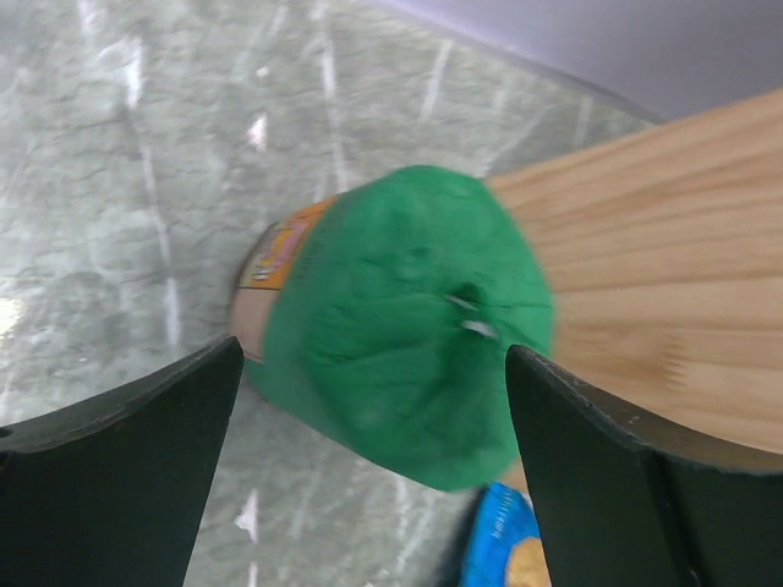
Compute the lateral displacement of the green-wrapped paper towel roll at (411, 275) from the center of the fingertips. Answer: 1.2 cm right
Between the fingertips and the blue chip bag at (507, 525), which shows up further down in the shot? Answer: the blue chip bag at (507, 525)
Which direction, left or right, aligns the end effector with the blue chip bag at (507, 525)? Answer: right
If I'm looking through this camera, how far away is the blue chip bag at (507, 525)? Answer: 30.8 cm
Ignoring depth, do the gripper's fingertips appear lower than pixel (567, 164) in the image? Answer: yes
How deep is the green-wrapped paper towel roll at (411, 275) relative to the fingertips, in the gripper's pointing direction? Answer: 1.8 cm
